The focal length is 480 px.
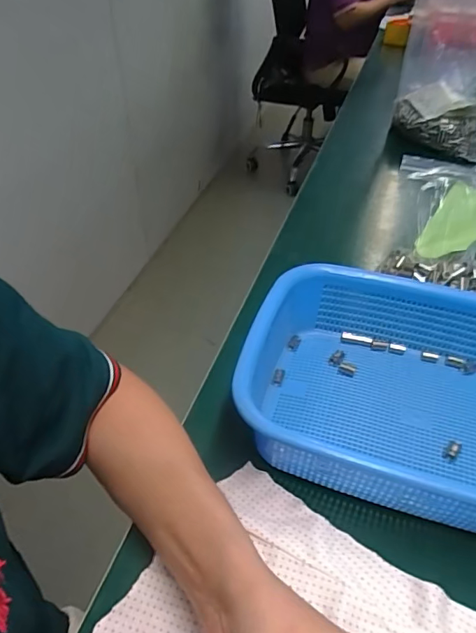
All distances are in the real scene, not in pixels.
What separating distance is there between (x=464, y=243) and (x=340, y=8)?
1.833 m

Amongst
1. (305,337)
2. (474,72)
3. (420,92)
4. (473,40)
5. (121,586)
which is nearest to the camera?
(121,586)

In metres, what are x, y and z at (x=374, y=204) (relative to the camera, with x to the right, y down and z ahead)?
(0.201, -0.163, 0.713)

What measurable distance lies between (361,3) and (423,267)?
1855 mm

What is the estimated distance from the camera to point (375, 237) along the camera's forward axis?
0.645m

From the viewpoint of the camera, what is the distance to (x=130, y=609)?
0.288m

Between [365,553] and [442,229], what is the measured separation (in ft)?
1.254

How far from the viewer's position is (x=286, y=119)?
243.3 centimetres

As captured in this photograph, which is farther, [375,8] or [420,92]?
[375,8]

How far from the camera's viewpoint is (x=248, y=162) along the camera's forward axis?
108.21 inches

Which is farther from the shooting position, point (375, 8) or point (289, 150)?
point (289, 150)

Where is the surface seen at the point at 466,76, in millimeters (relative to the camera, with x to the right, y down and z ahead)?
(374, -391, 806)

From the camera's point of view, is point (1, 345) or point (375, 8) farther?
point (375, 8)

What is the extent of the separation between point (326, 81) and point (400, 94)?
1416 millimetres

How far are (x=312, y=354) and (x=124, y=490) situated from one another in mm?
221

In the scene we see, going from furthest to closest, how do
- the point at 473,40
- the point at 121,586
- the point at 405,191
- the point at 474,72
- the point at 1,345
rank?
the point at 473,40 > the point at 474,72 > the point at 405,191 > the point at 121,586 > the point at 1,345

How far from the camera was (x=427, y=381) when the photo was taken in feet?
1.475

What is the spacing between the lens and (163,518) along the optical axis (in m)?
0.287

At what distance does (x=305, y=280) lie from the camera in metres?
0.447

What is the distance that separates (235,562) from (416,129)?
2.663 ft

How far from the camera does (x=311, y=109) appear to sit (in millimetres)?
2309

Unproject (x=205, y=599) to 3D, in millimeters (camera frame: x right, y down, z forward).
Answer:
(-17, 151, 247)

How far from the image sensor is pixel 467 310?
1.418ft
